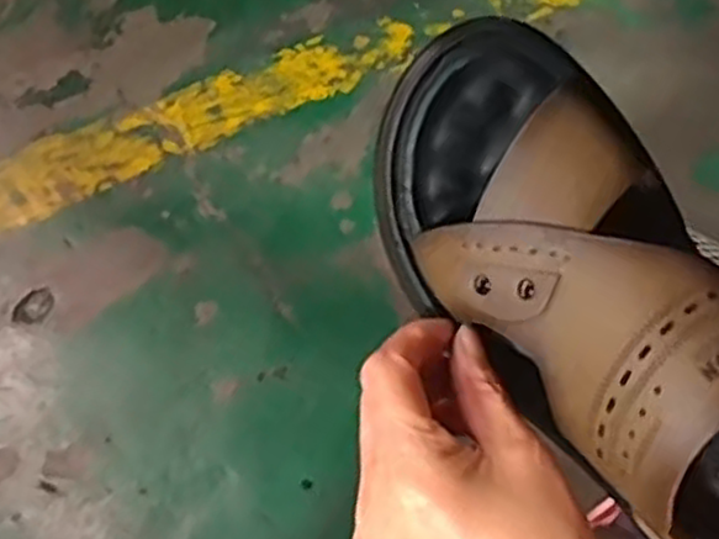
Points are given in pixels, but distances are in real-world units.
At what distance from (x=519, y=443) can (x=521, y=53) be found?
5.73 inches

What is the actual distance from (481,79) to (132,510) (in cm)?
85.2

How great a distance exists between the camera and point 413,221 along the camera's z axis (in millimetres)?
344

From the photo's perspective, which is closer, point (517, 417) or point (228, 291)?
point (517, 417)

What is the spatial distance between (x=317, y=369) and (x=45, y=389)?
32.8 cm

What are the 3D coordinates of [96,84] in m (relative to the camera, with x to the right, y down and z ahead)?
(-0.376, -0.269, 1.276)

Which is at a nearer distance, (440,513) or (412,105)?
(440,513)

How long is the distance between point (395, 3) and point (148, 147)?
1.348ft

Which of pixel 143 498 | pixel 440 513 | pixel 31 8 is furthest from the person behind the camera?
pixel 31 8

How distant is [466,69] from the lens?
328 mm

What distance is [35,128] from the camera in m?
1.255

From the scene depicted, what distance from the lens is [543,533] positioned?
287 millimetres

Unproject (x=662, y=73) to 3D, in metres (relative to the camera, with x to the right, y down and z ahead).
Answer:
(0.425, -0.274, 1.169)

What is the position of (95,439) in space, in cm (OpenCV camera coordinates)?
(-30.5, 19.5, 108.3)

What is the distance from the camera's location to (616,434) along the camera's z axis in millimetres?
287

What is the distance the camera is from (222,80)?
1244mm

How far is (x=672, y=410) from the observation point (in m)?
0.274

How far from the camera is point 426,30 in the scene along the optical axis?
125.4 centimetres

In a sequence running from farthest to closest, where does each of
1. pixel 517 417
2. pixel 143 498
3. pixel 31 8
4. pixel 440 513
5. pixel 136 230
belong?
pixel 31 8 > pixel 136 230 > pixel 143 498 > pixel 517 417 > pixel 440 513

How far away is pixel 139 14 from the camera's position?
1.314m

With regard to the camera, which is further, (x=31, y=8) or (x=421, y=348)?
(x=31, y=8)

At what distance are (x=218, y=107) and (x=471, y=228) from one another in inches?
37.91

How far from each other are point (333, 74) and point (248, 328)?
0.382m
